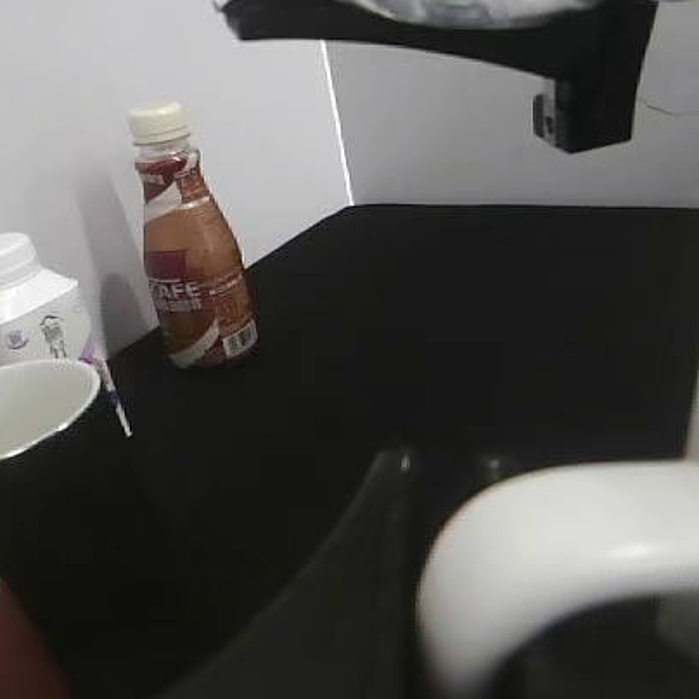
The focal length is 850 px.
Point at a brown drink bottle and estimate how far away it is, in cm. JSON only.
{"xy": [192, 255], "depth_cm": 50.3}
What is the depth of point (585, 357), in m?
0.483
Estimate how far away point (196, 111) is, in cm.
62.8
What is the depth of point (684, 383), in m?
0.446
